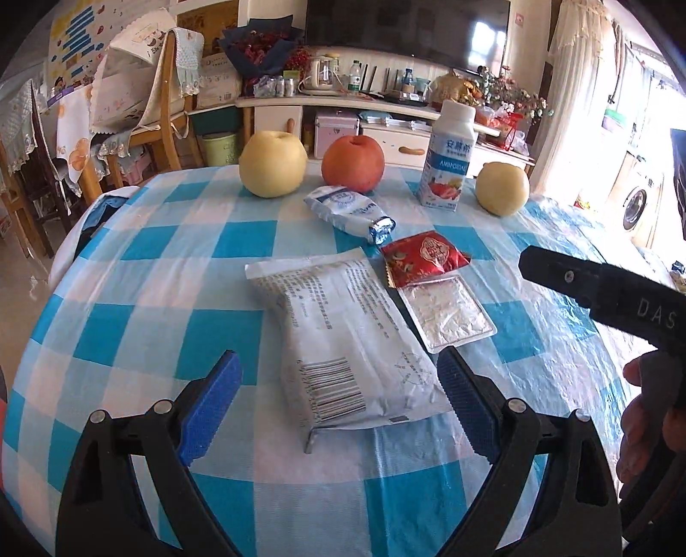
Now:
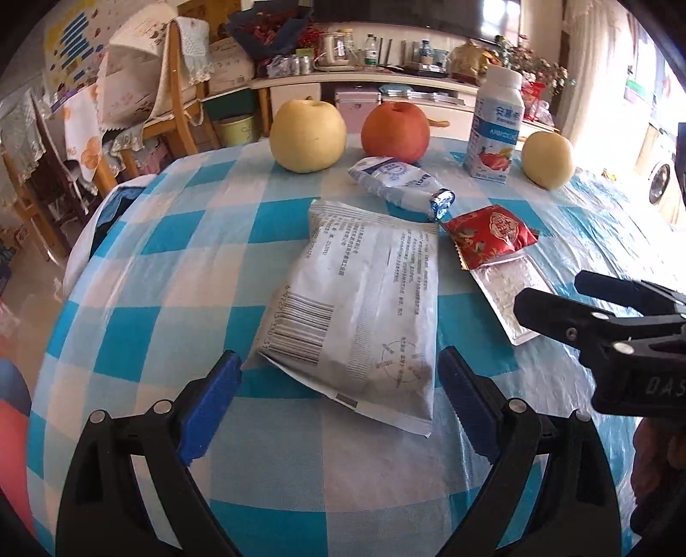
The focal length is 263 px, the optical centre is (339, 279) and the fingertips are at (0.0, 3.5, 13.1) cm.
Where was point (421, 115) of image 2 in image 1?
[377, 148]
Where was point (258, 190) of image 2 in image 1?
[226, 210]
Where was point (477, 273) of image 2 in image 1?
[404, 290]
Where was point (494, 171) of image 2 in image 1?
[444, 199]
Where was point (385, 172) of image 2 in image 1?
[335, 201]
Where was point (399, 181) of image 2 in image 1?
[346, 209]
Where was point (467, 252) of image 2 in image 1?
[397, 272]
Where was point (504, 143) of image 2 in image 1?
[454, 174]
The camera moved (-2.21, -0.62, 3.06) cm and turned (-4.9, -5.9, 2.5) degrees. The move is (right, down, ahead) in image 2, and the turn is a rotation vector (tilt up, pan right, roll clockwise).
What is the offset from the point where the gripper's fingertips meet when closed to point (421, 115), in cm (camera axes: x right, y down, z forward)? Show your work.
Match in image 1: (377, 148)
Lens distortion: too large to triangulate
Depth ≈ 23.1 cm
Right of the camera ≈ 8.8 cm
Down from the camera ≈ -17.6 cm
From the fingertips = (right, down, depth) - fingertips = (8.8, -17.6, 23.1) - (0.0, 3.5, 13.1) = (8.8, -21.1, 10.0) cm
Would the fingertips close on that exact spot? no
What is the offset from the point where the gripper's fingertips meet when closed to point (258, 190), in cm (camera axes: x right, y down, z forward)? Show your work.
Match in image 1: (226, 210)
Lens distortion: small
Without the rotation = (226, 210) rotated by (4.9, 5.9, -2.5) degrees = (251, 193)
Disparity in x = 251 - 258 = -7 px, too small to triangulate
Depth ≈ 24.1 cm
Right of the camera ≈ -8.0 cm
Down from the camera ≈ -8.9 cm
From the fingertips = (right, down, depth) - fingertips = (-8.0, -8.9, 24.1) - (0.0, 3.5, 13.1) = (-8.0, -12.4, 11.0) cm
Would the fingertips close on that exact spot? no
